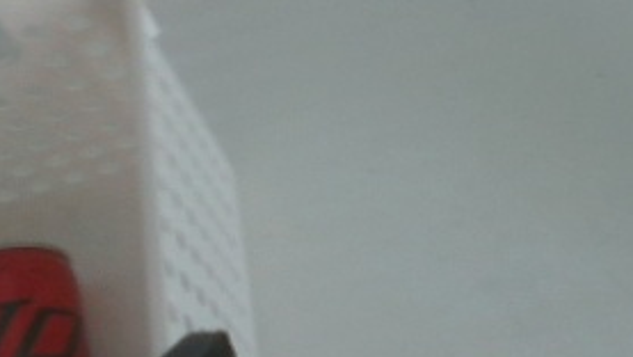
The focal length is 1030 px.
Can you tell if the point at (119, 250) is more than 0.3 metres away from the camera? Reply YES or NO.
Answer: YES
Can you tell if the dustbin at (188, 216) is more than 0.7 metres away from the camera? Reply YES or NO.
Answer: NO
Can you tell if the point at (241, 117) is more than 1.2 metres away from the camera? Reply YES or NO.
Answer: NO
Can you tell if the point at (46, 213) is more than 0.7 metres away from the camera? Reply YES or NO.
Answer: NO
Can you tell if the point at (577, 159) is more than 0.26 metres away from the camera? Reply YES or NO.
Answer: YES
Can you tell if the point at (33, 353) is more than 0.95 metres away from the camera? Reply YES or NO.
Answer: NO
